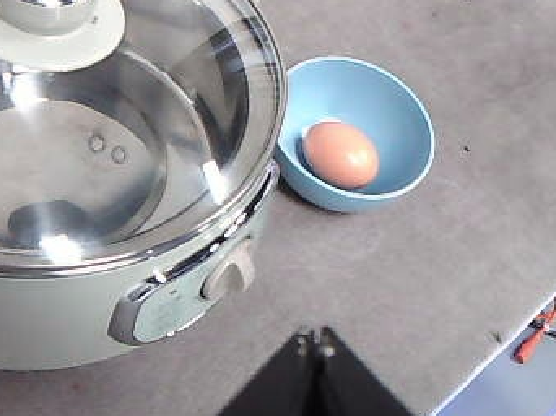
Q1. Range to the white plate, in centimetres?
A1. Not visible

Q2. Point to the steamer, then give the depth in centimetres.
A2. (12,283), 31.7 centimeters

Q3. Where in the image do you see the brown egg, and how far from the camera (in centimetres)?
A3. (338,153), 49.7 centimeters

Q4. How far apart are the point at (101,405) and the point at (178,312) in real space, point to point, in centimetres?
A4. Approximately 8.5 centimeters

